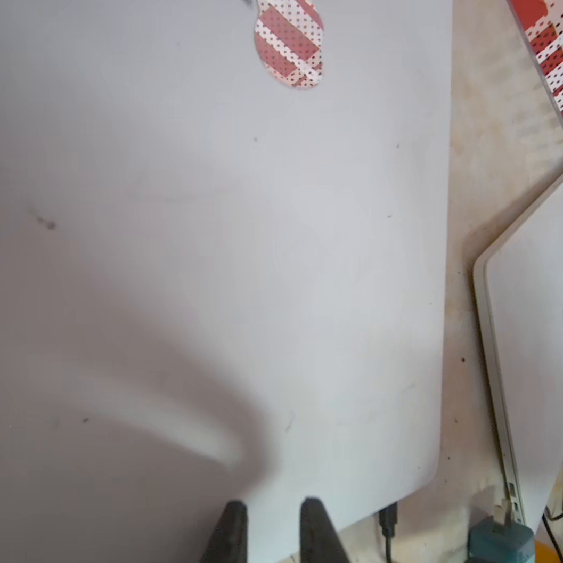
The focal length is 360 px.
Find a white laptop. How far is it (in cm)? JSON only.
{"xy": [537, 271], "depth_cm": 26.7}
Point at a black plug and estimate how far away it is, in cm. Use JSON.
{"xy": [388, 515], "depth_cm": 15.9}
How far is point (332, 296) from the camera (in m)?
0.12
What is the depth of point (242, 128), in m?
0.10
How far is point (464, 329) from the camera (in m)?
0.22
